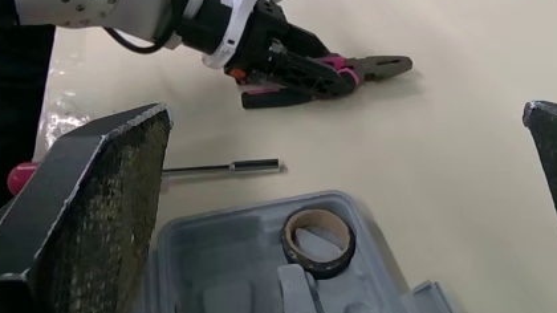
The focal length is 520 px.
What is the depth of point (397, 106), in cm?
42.9
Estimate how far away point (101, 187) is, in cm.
7.0
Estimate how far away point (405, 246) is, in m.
0.31
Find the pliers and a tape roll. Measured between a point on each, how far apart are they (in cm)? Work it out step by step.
Pliers: pixel (375, 68), depth ≈ 43.7 cm
Tape roll: pixel (312, 218), depth ≈ 31.3 cm
Gap in the image plane ≈ 11.1 cm
Depth gap = 43.7 - 31.3 = 12.4 cm
Total distance = √(gap in the image plane² + depth gap²) = √(11.1² + 12.4²) = 16.6 cm
